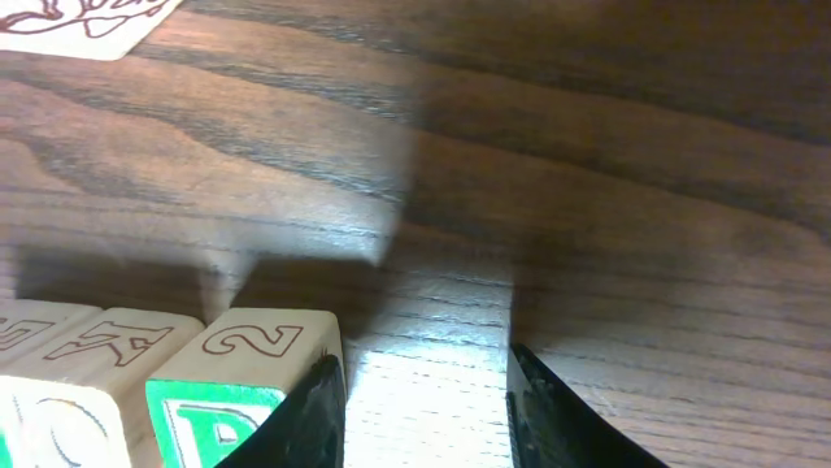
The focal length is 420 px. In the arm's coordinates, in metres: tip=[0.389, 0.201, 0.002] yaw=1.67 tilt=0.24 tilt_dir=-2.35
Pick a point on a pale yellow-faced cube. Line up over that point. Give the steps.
Pale yellow-faced cube: pixel (73, 408)
Spot straight below the gripper: (417, 361)
Offset right in the image ≈ -0.067 m
Offset up in the image ≈ 0.000 m
Image right, in the arm's axes = (cos(yaw), sin(yaw)) = (cos(1.67), sin(1.67)) = (-0.099, 0.995)
Image up, in the arm's axes = (-sin(yaw), cos(yaw)) = (-0.995, -0.099)
Move = offset right * image right + offset up * image up = -0.067 * (-0.099, 0.995) + 0.000 * (-0.995, -0.099) = (0.007, -0.067) m
New position = tip + move = (0.389, 0.201) + (0.007, -0.067) = (0.396, 0.134) m
Length of the move = sqrt(0.007^2 + (-0.067)^2) = 0.067 m
Lined up already (within 0.02 m)? 0.067 >= 0.02, so no
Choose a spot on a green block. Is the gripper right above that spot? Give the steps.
Green block: pixel (209, 415)
Spot straight below the gripper: (417, 361)
Offset right in the image ≈ -0.038 m
Offset up in the image ≈ 0.001 m
Image right, in the arm's axes = (cos(yaw), sin(yaw)) = (cos(1.67), sin(1.67)) = (-0.099, 0.995)
Image up, in the arm's axes = (-sin(yaw), cos(yaw)) = (-0.995, -0.099)
Move = offset right * image right + offset up * image up = -0.038 * (-0.099, 0.995) + 0.001 * (-0.995, -0.099) = (0.003, -0.038) m
New position = tip + move = (0.389, 0.201) + (0.003, -0.038) = (0.392, 0.163) m
Length of the move = sqrt(0.003^2 + (-0.038)^2) = 0.038 m
Lined up (within 0.02 m)? 0.038 >= 0.02, so no
